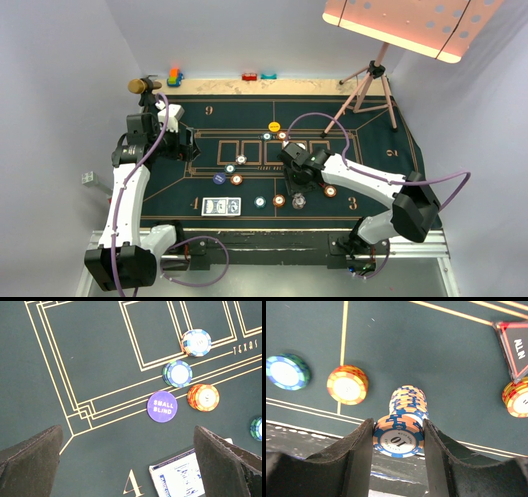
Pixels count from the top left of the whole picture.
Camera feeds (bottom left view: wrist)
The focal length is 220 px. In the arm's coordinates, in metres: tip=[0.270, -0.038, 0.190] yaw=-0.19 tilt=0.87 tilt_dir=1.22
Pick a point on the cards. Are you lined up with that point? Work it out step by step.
Cards: pixel (178, 477)
Going straight down, the gripper lands at: (109, 411)
Error right in the image ~ 0.101 m
Error up in the image ~ -0.097 m
Image right, in the arm's axes = (cos(yaw), sin(yaw)) = (cos(-0.19), sin(-0.19)) = (0.982, -0.189)
Image up, in the arm's axes = (-sin(yaw), cos(yaw)) = (0.189, 0.982)
Move = error right * image right + error up * image up = 0.101 * (0.982, -0.189) + (-0.097) * (0.189, 0.982) = (0.081, -0.114) m
New position = tip + move = (0.270, -0.038) + (0.081, -0.114) = (0.351, -0.152) m
Length of the move = sqrt(0.081**2 + (-0.114)**2) = 0.140 m
Lined up (within 0.02 m)? 0.140 >= 0.02, so no
